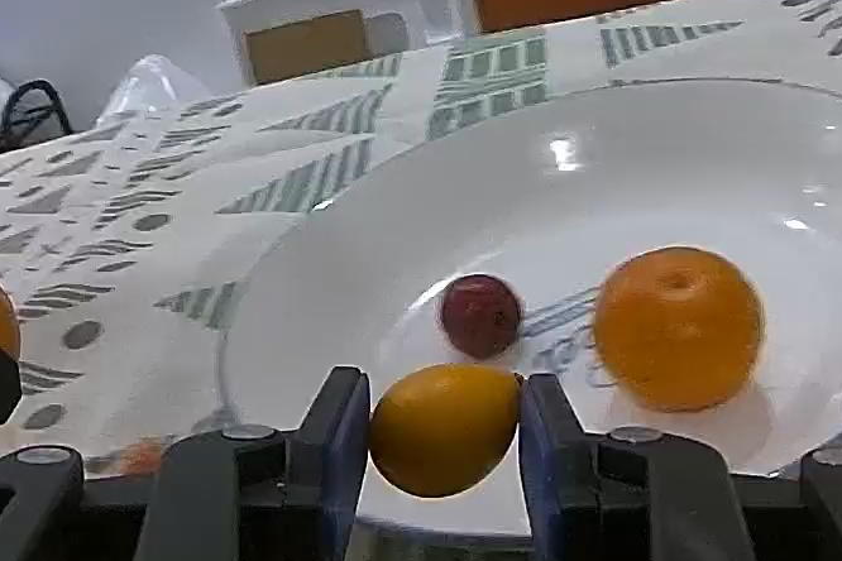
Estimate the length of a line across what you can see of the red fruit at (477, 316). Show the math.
Actual size ≈ 2.3 cm
Edge pixels: (440, 316), (521, 316)
Size in pixels = 521 - 440 = 81 px
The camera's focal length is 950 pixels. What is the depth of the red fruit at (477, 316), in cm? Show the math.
Distance from the camera = focal length × actual size / size in pixels = 950 × 2.3 / 81 = 27.0 cm
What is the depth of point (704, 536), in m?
0.075
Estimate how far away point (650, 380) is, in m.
0.223
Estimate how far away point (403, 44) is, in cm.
179.3
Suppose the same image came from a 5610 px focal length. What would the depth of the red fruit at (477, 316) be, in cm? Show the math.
Distance from the camera = focal length × actual size / size in pixels = 5610 × 2.3 / 81 = 159.3 cm
